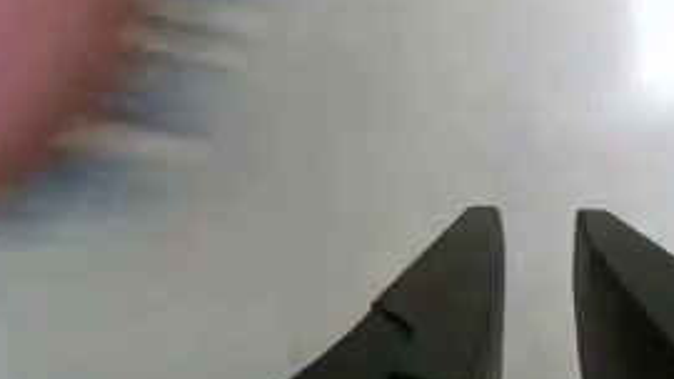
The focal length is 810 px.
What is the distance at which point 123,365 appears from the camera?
336 millimetres

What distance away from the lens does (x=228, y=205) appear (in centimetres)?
32.1

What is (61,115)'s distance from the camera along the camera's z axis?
0.202 meters

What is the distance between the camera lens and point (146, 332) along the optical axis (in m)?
0.333

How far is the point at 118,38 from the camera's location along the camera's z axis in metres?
0.212

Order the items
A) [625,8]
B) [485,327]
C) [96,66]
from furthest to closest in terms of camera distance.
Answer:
[625,8] → [96,66] → [485,327]

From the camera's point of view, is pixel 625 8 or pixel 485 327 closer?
pixel 485 327

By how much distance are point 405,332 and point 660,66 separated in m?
0.247

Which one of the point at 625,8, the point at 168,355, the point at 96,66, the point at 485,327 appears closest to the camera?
the point at 485,327

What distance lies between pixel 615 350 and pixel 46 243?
293 millimetres

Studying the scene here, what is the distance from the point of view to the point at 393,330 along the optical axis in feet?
0.232

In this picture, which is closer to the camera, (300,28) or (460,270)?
(460,270)

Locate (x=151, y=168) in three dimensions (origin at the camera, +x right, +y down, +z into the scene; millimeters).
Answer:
(-70, -9, 326)

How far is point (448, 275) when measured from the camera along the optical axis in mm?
82

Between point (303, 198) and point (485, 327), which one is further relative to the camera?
point (303, 198)

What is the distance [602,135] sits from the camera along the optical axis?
0.289 meters

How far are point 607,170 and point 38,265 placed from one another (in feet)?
0.735

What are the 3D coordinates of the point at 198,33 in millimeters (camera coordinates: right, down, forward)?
(-40, -47, 244)

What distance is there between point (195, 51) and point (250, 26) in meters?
0.073

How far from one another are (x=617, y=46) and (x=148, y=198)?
189 mm

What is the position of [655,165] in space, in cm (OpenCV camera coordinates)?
(11.8, -0.8, 28.6)

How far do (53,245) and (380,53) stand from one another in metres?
0.149

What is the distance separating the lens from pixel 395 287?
80 millimetres
